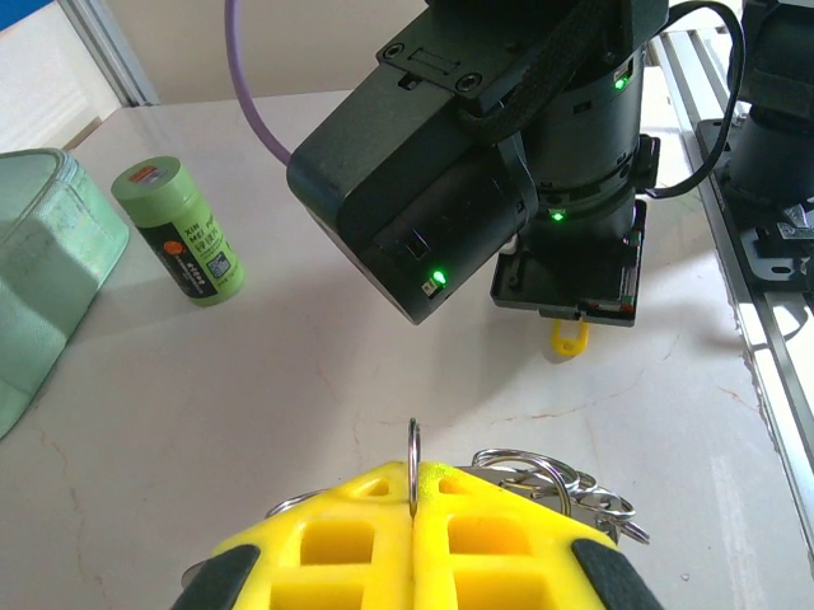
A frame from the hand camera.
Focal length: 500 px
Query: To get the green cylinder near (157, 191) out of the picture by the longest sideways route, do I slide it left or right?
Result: right
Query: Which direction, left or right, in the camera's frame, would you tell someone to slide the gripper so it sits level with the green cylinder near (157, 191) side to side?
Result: left
